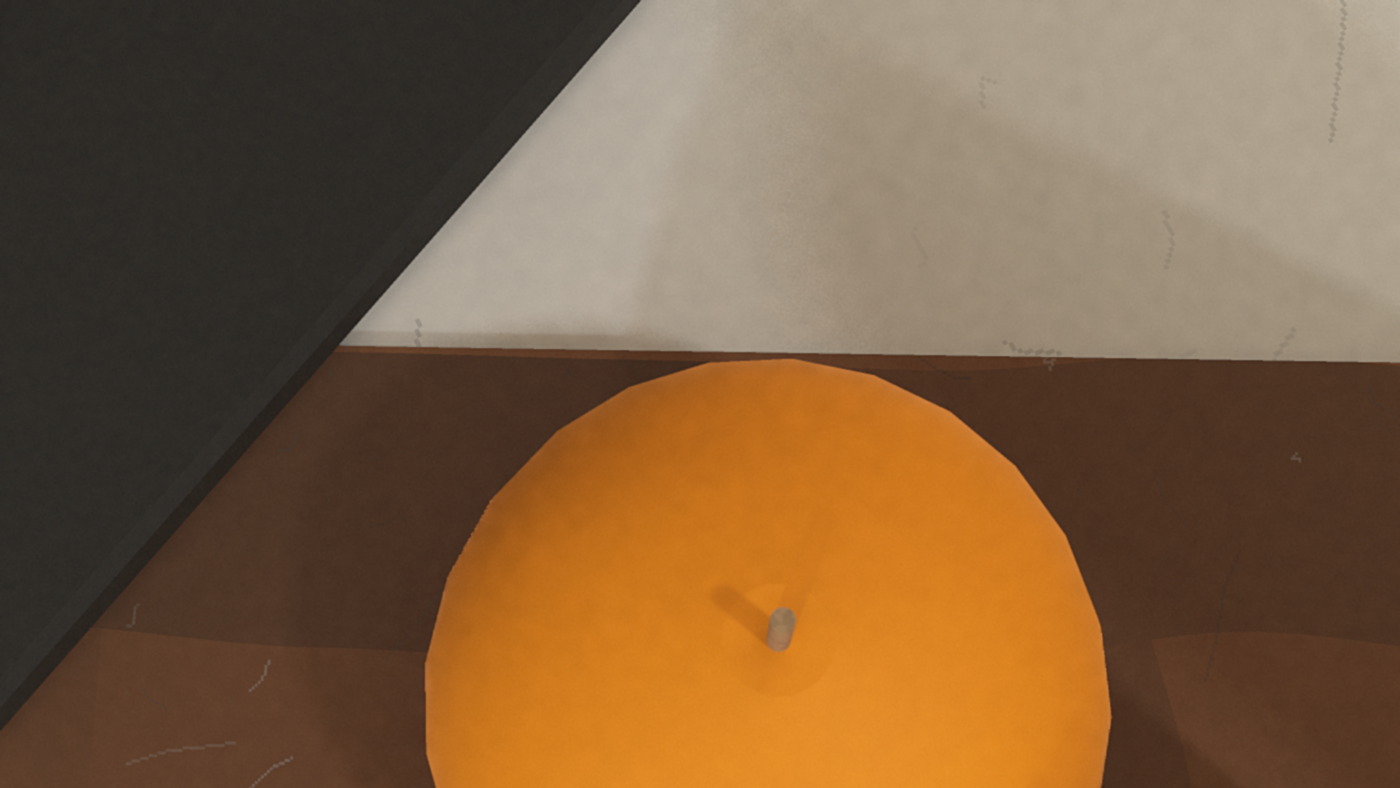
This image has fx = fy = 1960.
**How far into the scene is the spot at (201,232), counting from the camera?
(1) 27.9 cm (2) 58.1 cm (3) 13.4 cm (4) 121.1 cm**
1

**What's the distance between the spot at (209,661) and the spot at (376,287)?
(1) 3.9 cm (2) 5.7 cm (3) 8.4 cm**
2

**depth check: the spot at (376,287) vs the spot at (719,378), which is farther
(1) the spot at (376,287) (2) the spot at (719,378)**
1

**Which of the spot at (807,760) and the spot at (1148,274) is at the front, depth-wise?
(1) the spot at (1148,274) (2) the spot at (807,760)**
2

**i need the depth for the spot at (209,661)
(1) 56.3 cm (2) 27.1 cm**
2

**Compute the depth of the spot at (328,281) in camera coordinates.
(1) 27.7 cm (2) 43.8 cm**
1

**What's the as-the-crow-flies distance from the spot at (1148,274) to the spot at (201,232)?
(1) 13.8 cm (2) 22.7 cm (3) 8.4 cm (4) 37.5 cm**
1

